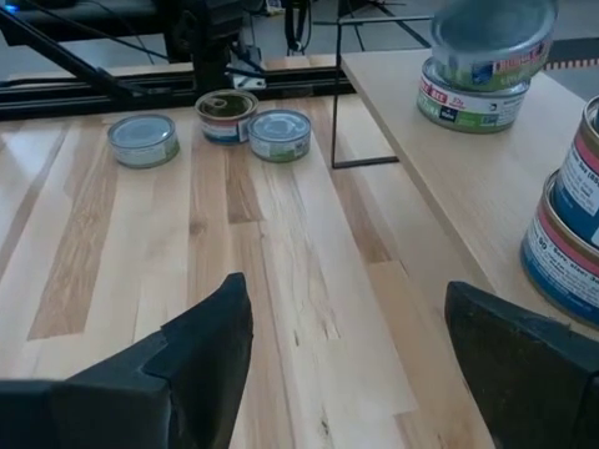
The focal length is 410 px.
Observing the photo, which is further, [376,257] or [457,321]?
[376,257]

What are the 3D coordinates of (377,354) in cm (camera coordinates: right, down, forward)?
(6.6, 11.1, 33.8)

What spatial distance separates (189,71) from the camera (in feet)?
2.41

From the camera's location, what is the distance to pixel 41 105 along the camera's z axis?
634 mm

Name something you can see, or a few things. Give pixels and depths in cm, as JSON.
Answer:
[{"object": "green-and-red-labelled tin", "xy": [468, 99], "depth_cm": 30.1}]

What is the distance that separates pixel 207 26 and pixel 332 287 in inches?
16.52

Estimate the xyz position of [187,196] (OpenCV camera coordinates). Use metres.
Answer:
(-0.135, -0.034, 0.496)

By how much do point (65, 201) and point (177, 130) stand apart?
192mm

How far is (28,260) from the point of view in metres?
0.42

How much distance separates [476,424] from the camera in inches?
11.57

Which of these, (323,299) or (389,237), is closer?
(323,299)

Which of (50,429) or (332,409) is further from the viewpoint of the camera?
(332,409)

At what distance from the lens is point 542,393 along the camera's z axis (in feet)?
0.22

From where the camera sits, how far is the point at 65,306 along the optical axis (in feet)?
1.24

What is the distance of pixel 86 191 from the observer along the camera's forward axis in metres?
0.51

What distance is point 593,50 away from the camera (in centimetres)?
323.3

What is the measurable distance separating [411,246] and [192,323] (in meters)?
0.38

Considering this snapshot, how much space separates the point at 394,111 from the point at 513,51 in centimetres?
10.0
